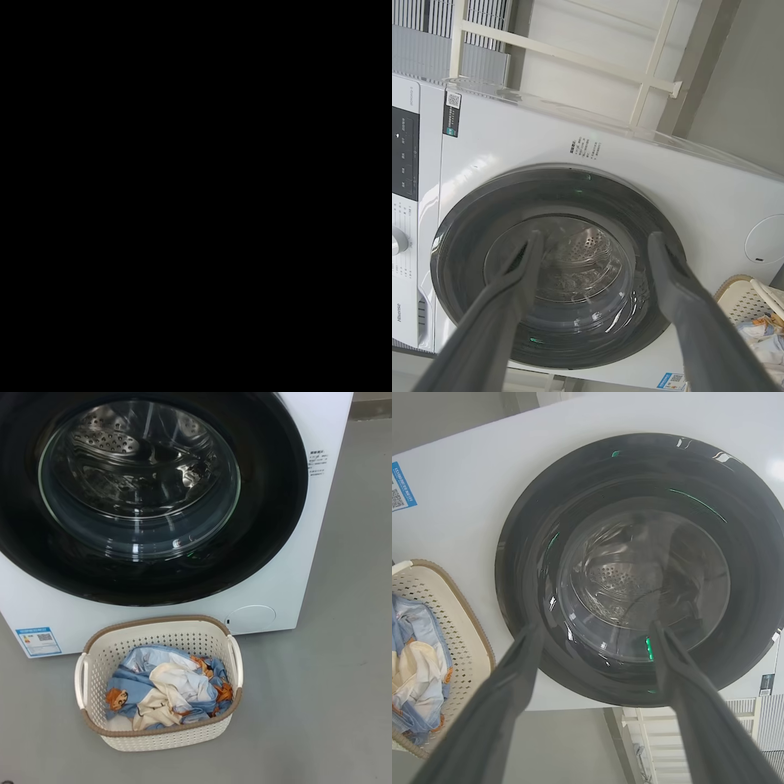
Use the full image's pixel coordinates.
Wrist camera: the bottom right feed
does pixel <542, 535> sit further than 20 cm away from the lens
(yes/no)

yes

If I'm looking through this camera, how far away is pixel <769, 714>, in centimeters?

154.9 cm

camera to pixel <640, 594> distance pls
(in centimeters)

50.4 cm

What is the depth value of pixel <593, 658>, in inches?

20.1 in

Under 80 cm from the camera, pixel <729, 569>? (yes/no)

yes

